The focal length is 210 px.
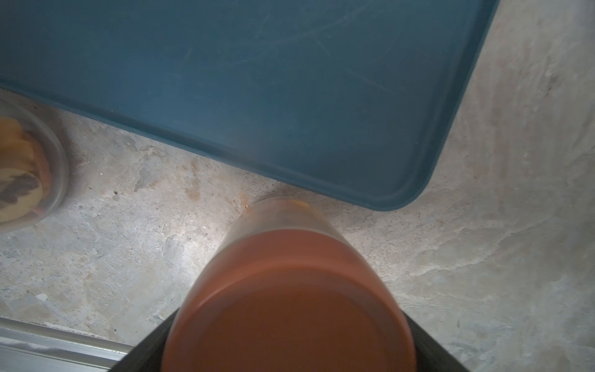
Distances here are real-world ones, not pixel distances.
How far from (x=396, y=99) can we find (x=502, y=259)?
168 mm

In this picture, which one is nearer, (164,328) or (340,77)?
(164,328)

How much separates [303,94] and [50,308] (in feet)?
0.857

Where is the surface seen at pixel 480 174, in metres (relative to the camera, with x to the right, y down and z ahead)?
(0.161, -0.018, 0.175)

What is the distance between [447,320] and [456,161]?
0.452ft

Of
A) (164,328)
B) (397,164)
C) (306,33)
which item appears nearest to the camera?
(164,328)

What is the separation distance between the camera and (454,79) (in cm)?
15.6

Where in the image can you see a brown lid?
(290,306)

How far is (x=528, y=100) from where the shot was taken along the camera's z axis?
167 mm

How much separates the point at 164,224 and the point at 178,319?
0.112 m

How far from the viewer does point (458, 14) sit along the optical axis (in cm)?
15.1

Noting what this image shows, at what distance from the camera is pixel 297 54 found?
147mm

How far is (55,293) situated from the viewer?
0.171 meters

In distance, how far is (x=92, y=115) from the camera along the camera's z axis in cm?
14.6

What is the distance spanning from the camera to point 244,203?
0.167 m

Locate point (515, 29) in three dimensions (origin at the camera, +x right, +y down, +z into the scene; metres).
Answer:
(0.172, -0.118, 0.158)

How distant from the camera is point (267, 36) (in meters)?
0.144

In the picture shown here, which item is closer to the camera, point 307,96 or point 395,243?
point 307,96
